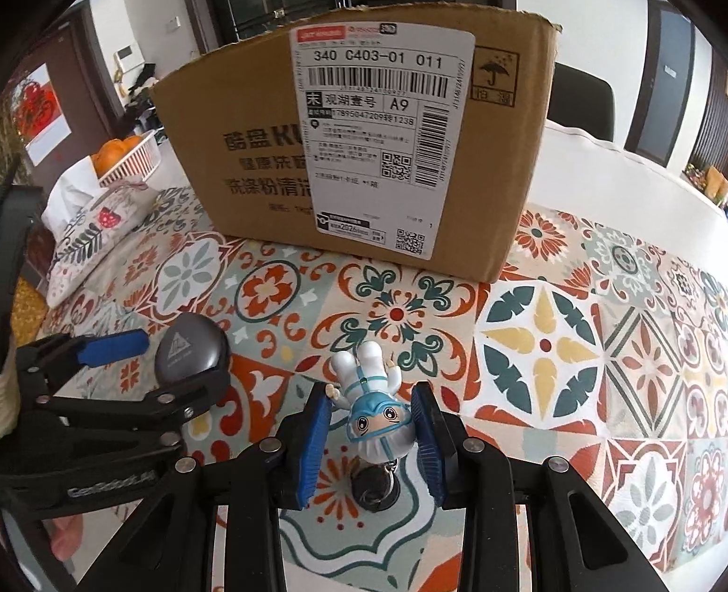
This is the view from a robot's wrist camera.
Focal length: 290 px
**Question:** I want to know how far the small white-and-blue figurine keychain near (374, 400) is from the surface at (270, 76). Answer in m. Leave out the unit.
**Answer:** 0.151

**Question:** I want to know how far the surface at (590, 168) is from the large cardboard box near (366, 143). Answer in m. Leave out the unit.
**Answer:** 0.339

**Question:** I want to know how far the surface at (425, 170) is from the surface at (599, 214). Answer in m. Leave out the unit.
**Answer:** 0.223

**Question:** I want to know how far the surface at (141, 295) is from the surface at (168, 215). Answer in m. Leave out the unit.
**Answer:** 0.136

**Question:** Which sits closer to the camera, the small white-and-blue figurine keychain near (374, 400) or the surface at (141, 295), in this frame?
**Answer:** small white-and-blue figurine keychain near (374, 400)

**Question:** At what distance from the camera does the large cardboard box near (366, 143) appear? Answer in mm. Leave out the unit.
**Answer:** 123

